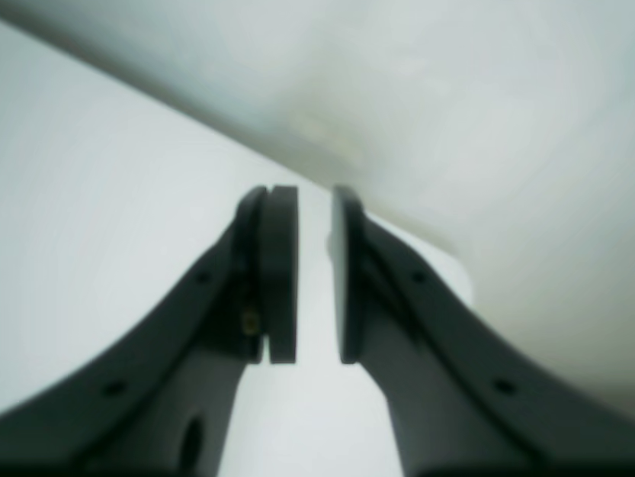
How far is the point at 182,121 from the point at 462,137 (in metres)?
0.361

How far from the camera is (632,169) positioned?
548 millimetres

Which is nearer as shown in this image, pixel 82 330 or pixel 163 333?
pixel 163 333

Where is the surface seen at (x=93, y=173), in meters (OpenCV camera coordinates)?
(-0.233, -0.067, 0.430)

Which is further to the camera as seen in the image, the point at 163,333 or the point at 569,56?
the point at 569,56

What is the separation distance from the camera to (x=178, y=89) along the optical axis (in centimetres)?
57.0

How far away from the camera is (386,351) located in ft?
0.274

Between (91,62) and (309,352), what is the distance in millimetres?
452

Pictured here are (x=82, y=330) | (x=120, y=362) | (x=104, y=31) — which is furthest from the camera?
(x=104, y=31)

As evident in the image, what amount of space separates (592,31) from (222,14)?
0.404 metres

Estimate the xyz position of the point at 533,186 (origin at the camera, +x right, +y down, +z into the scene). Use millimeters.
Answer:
(309, -74, 601)

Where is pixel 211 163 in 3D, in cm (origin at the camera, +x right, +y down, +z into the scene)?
(-12.8, -9.0, 50.1)

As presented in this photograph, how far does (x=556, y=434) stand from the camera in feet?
0.162

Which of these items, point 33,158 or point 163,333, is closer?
point 163,333

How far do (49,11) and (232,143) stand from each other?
0.267 m

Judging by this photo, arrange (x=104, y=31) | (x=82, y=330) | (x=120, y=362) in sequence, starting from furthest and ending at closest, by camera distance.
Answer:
(x=104, y=31)
(x=82, y=330)
(x=120, y=362)

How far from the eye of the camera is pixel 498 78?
0.492m

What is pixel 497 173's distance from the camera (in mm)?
594

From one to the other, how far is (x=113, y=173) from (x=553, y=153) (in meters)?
0.541

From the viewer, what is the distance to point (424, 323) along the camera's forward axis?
69 mm

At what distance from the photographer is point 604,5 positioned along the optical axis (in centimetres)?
41.7

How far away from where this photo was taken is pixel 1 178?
15.22 inches

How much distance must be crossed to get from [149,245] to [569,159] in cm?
53.4
